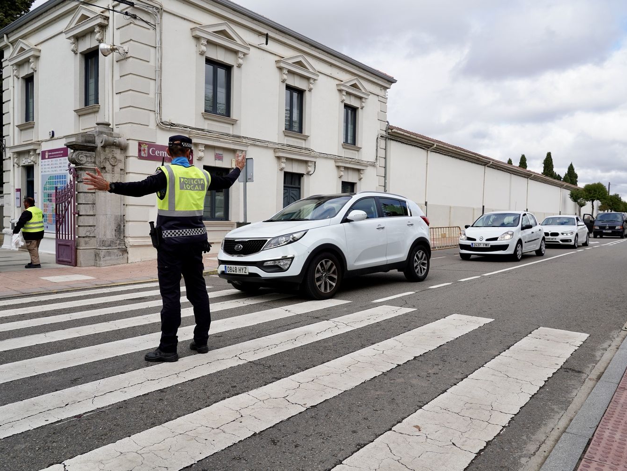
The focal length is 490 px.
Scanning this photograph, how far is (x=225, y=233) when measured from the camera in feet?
54.6

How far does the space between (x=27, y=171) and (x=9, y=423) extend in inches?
695

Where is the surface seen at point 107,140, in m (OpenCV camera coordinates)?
(-5.45, -2.51, 13.15)

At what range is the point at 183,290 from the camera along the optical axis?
9022 millimetres

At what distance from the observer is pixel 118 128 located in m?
13.9

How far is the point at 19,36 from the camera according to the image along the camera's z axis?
60.5 feet

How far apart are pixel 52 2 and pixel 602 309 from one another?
17838 mm

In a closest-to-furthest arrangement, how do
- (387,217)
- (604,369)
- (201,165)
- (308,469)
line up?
(308,469), (604,369), (387,217), (201,165)

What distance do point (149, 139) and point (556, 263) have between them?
12427mm

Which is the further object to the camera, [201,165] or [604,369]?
[201,165]

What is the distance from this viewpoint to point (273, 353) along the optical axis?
4.92 metres

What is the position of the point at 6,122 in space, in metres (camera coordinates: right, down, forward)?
(-12.02, -4.41, 19.58)

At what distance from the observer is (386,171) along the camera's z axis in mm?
23855

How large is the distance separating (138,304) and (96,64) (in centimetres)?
1069

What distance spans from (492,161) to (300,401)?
1324 inches

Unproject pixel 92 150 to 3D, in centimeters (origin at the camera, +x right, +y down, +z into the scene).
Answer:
(-585, -226, 1317)

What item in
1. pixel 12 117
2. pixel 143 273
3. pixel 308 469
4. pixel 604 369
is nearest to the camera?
pixel 308 469

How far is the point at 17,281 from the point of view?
1041 cm

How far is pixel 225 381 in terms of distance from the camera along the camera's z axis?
4157 millimetres

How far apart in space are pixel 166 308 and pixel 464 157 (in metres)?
29.1

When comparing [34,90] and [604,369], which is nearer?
[604,369]

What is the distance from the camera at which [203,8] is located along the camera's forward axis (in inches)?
602

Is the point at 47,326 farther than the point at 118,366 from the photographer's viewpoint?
Yes
